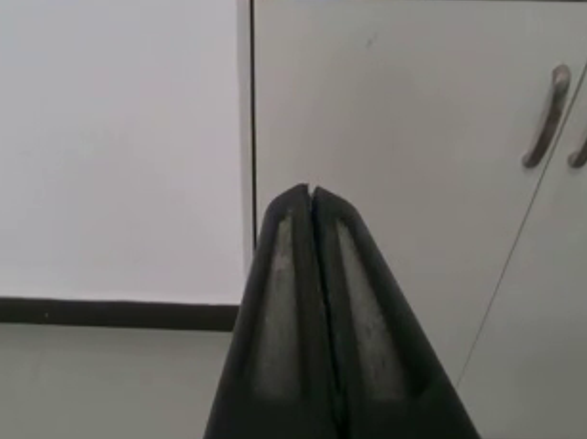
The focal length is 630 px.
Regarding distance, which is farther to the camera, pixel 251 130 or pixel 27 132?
pixel 27 132

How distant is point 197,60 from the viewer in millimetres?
776

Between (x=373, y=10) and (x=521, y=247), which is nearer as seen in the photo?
(x=373, y=10)

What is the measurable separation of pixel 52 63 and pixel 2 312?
54.0 cm

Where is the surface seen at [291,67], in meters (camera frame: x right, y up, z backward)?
(-0.003, 0.111, -0.465)

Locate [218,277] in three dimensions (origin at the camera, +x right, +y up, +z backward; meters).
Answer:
(-0.129, -0.099, -1.059)

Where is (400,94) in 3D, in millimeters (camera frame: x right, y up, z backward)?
(80, 95, -486)

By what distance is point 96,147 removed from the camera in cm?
87.0

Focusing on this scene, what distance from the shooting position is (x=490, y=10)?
443 mm

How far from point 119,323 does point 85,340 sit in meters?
0.068

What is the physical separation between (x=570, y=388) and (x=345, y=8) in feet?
1.918

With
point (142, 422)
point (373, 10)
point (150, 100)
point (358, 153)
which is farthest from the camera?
point (142, 422)

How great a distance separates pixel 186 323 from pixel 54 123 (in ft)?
1.478

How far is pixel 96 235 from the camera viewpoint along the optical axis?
98.7 centimetres

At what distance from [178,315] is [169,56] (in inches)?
20.06

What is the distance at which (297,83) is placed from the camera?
474mm

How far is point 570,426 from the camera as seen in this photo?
2.810 ft

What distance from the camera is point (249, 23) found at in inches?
17.10

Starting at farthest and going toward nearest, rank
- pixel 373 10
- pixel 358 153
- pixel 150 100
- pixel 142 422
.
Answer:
pixel 142 422
pixel 150 100
pixel 358 153
pixel 373 10

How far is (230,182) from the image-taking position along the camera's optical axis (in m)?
0.913

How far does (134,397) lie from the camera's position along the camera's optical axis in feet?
3.422

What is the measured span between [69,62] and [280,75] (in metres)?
0.422

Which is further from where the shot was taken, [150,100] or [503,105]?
[150,100]
